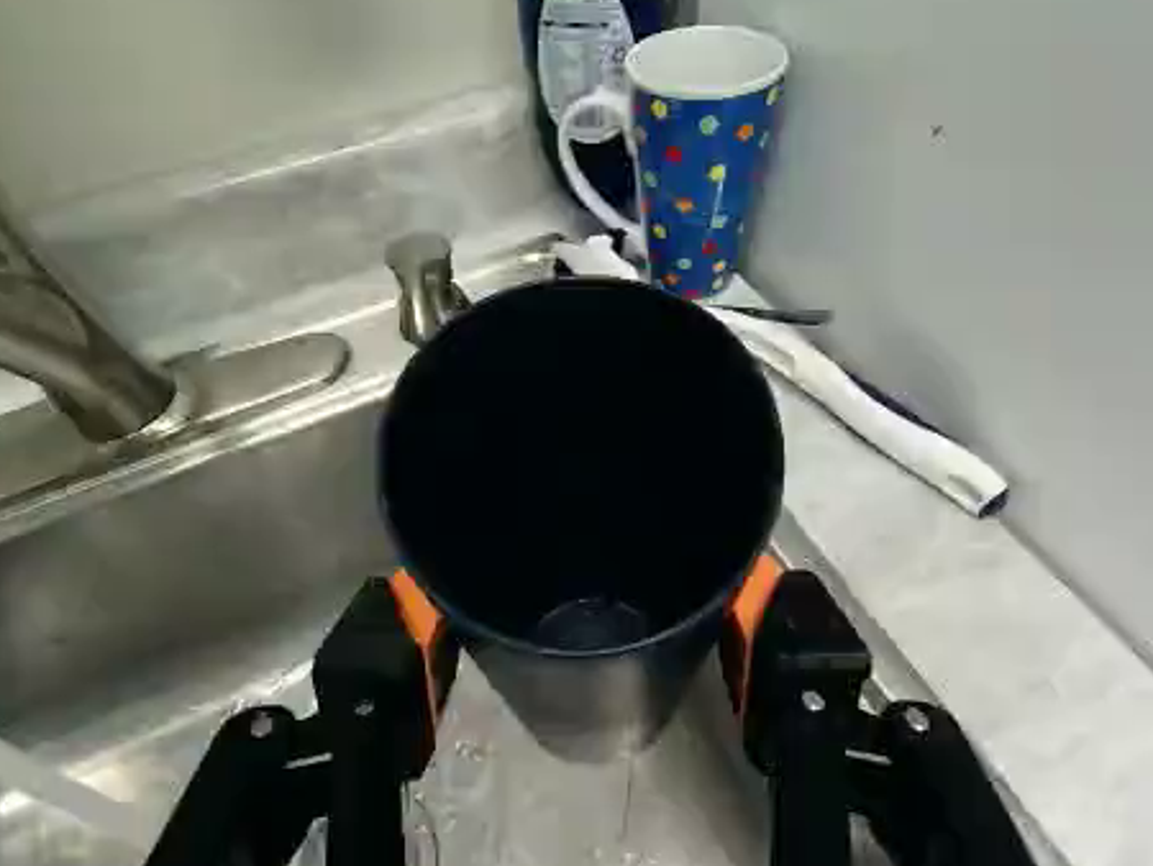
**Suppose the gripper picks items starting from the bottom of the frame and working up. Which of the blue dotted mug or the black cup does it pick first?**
the black cup

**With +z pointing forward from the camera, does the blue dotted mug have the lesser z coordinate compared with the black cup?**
no

